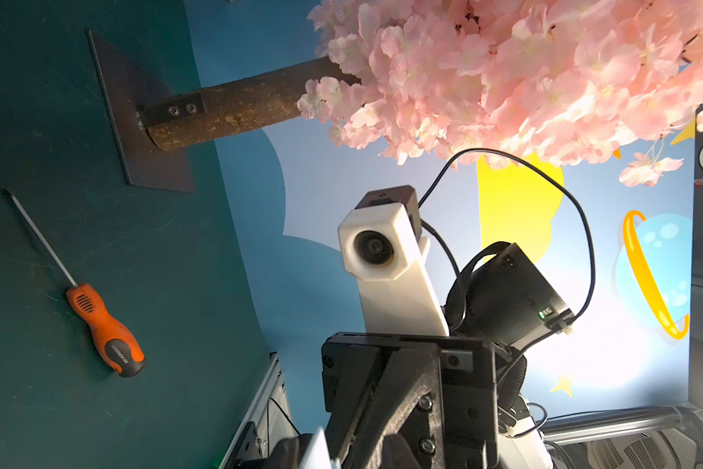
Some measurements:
Relative to the gripper, how far over to the left or right is the orange screwdriver (millimeters)? -> Left: 184mm
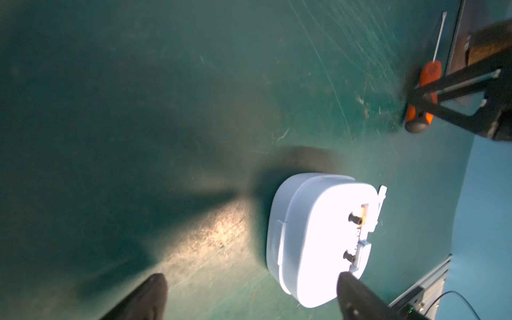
Relative to the gripper, how far over to the left or right is the screwdriver (millimeters)? -> Right: 196mm
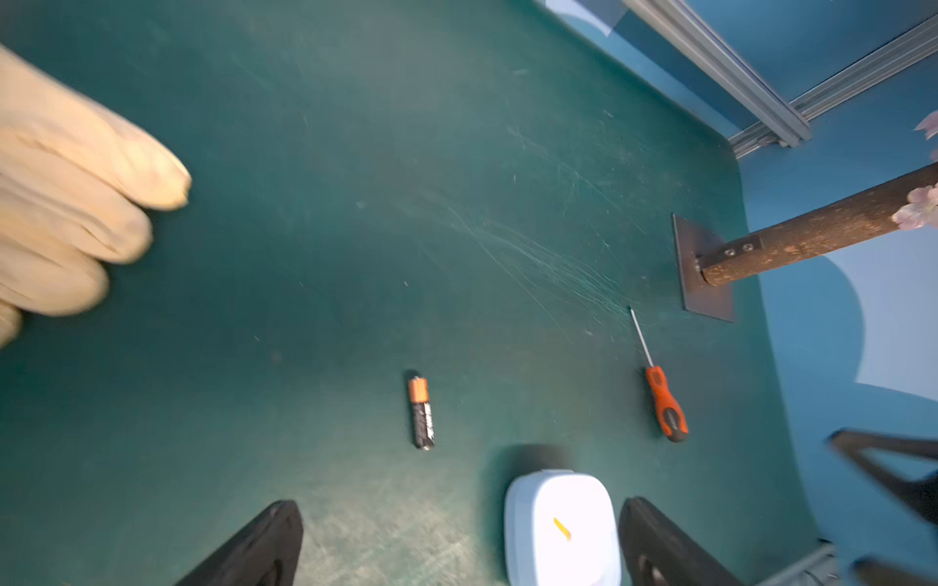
Relative to the gripper, how far over to the left or right is the orange-handled screwdriver (millimeters)? -> Right: 236mm
